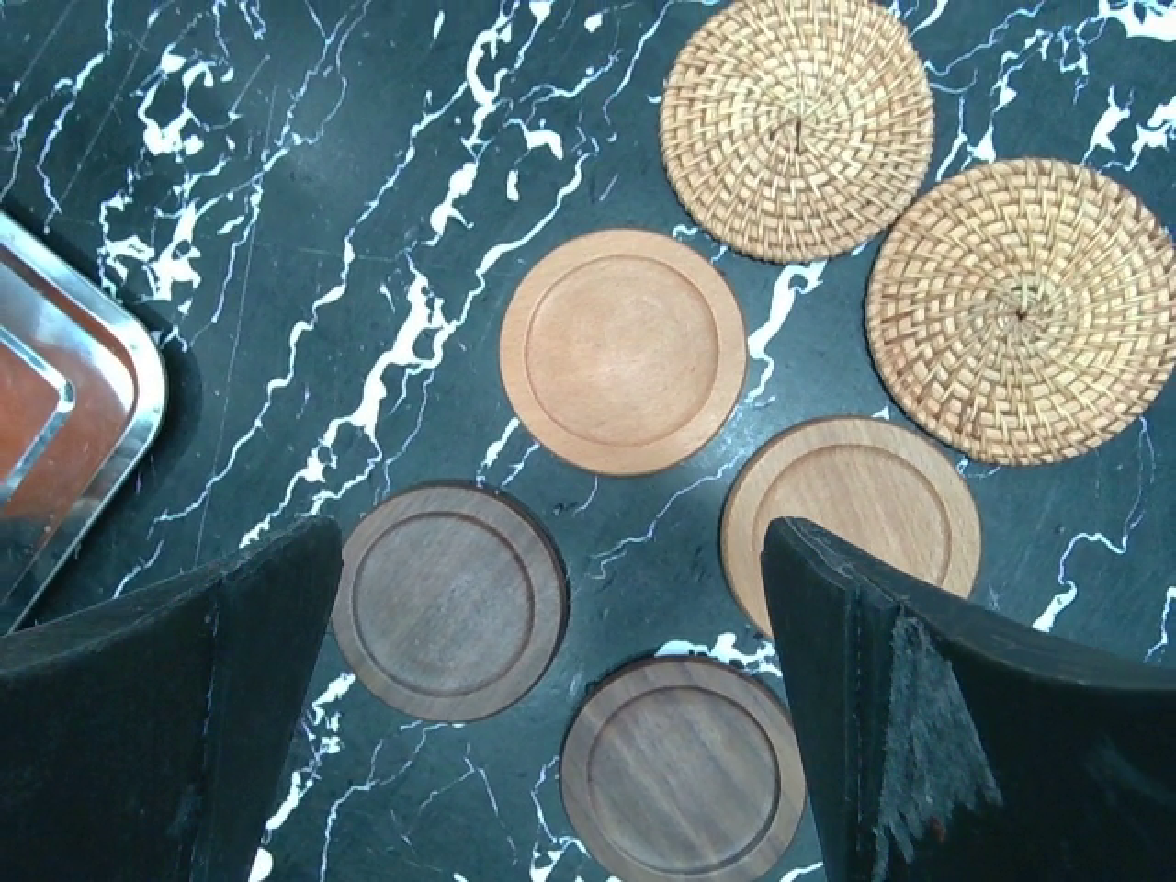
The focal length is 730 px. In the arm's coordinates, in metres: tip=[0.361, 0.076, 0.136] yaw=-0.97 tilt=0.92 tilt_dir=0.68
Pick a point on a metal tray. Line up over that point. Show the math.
Metal tray: pixel (83, 386)
Where the gripper would land: (595, 505)
Error right in the picture ≈ -0.204 m
Error up in the picture ≈ 0.047 m
Picture right, in the arm's axes = (cos(yaw), sin(yaw)) = (cos(-0.97), sin(-0.97)) = (0.565, -0.825)
Picture up, in the arm's axes = (-sin(yaw), cos(yaw)) = (0.825, 0.565)
Move = error right × picture right + error up × picture up = -0.204 × (0.565, -0.825) + 0.047 × (0.825, 0.565) = (-0.076, 0.195) m
Target = tip + move = (0.361, 0.076) + (-0.076, 0.195) = (0.285, 0.271) m
Length of the move = √((-0.076)² + 0.195²) = 0.209 m
Lined up before moving (within 0.02 m)? 0.209 ≥ 0.02, so no
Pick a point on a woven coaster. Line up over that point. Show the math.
Woven coaster: pixel (1022, 298)
Where the gripper would land: (595, 505)
Error right in the picture ≈ 0.152 m
Error up in the picture ≈ 0.073 m
Picture right, in the arm's axes = (cos(yaw), sin(yaw)) = (cos(-0.97), sin(-0.97)) = (0.565, -0.825)
Picture up, in the arm's axes = (-sin(yaw), cos(yaw)) = (0.825, 0.565)
Move = error right × picture right + error up × picture up = 0.152 × (0.565, -0.825) + 0.073 × (0.825, 0.565) = (0.146, -0.084) m
Target = tip + move = (0.361, 0.076) + (0.146, -0.084) = (0.507, -0.008) m
Length of the move = √(0.146² + (-0.084)²) = 0.168 m
Lined up before moving (within 0.02 m)? 0.168 ≥ 0.02, so no
